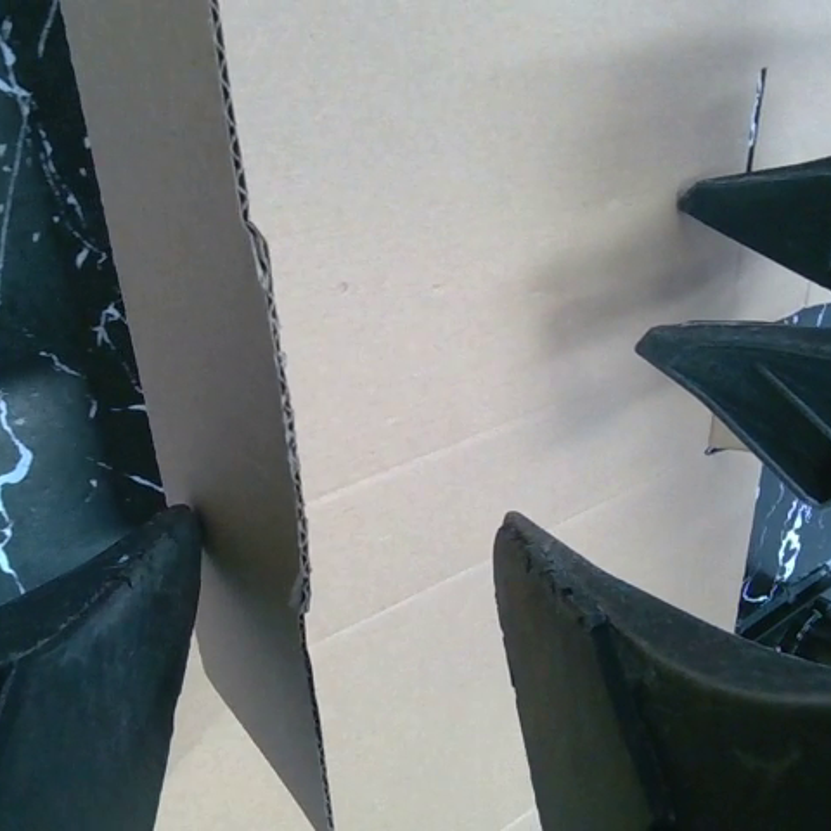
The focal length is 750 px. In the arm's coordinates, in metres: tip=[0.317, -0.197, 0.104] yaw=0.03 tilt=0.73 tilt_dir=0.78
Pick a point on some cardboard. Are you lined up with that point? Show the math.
Cardboard: at (478, 139)
Where the gripper would land if it went straight down: (183, 387)
Offset right in the image ≈ 0.104 m
Offset up in the image ≈ 0.065 m
Image right, in the arm's axes = (cos(yaw), sin(yaw)) = (cos(0.03), sin(0.03)) = (1.000, 0.030)
Image up, in the arm's axes = (-sin(yaw), cos(yaw)) = (-0.030, 1.000)
Move = offset right × image right + offset up × image up = 0.104 × (1.000, 0.030) + 0.065 × (-0.030, 1.000) = (0.102, 0.068) m
Target = tip + move = (0.317, -0.197) + (0.102, 0.068) = (0.419, -0.129) m
Distance to move = √(0.102² + 0.068²) = 0.123 m
Lined up (within 0.02 m)? 0.123 ≥ 0.02, so no
